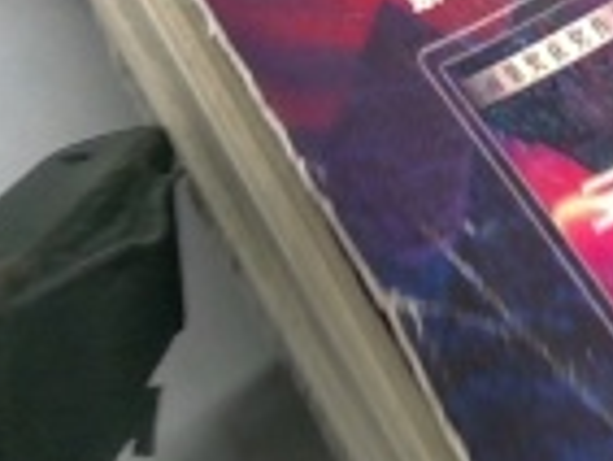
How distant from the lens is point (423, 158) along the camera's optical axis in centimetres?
10.0

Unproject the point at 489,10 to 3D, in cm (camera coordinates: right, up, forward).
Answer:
(2.5, 3.0, 12.5)

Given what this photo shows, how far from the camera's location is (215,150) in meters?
0.10

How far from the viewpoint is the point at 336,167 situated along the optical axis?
0.316 ft

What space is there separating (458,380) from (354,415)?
11 millimetres

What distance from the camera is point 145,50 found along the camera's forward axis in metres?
0.10

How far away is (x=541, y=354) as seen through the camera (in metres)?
0.09

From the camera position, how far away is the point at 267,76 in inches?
3.92

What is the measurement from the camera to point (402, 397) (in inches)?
3.49

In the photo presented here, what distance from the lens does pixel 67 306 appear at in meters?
0.08

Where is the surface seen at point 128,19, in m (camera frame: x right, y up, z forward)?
(-0.019, 0.023, 0.106)

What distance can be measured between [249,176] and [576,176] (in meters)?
0.04

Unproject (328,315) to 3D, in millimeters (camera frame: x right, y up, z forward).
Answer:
(2, -8, 92)

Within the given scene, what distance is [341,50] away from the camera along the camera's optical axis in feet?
0.35

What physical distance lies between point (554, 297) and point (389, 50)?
36mm
